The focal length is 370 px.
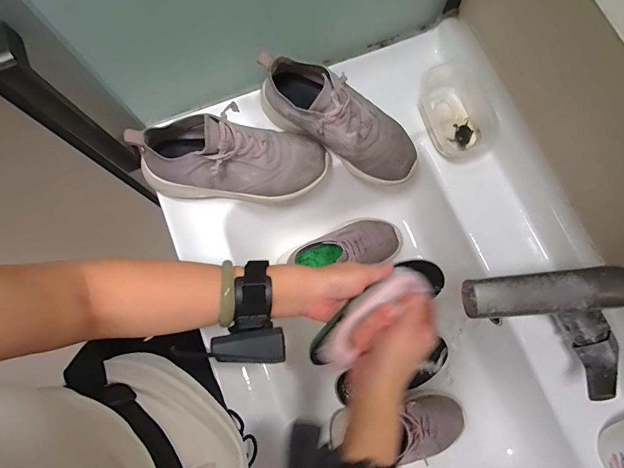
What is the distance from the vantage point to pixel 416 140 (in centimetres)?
51.6

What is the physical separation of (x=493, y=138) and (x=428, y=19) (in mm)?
199

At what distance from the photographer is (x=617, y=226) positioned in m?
0.462

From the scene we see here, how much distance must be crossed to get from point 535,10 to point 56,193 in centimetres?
93.9

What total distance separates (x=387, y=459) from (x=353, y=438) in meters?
0.032

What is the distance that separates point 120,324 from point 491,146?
49.5 centimetres

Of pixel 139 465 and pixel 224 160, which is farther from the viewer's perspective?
pixel 224 160

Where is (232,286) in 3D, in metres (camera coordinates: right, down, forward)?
(-0.076, 0.051, 0.364)

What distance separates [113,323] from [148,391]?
8.4 cm

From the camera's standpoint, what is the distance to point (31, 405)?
22.4 centimetres

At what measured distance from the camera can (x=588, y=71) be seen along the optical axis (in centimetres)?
45.6

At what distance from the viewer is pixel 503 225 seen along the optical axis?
516 mm

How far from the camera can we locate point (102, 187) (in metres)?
0.867

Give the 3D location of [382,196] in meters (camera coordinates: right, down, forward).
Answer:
(0.120, -0.063, 0.604)

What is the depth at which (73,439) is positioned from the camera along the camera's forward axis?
9.18 inches

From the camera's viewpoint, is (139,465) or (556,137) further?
(556,137)

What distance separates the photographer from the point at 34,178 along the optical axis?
0.777 m

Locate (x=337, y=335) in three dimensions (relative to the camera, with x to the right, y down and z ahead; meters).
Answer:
(0.029, 0.111, 0.400)

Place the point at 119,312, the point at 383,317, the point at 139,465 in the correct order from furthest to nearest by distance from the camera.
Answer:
the point at 383,317, the point at 119,312, the point at 139,465

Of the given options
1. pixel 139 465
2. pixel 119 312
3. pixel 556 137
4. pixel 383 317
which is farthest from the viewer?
pixel 556 137

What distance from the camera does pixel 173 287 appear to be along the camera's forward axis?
1.130ft

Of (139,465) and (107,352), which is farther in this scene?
(107,352)

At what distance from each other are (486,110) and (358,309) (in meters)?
0.340
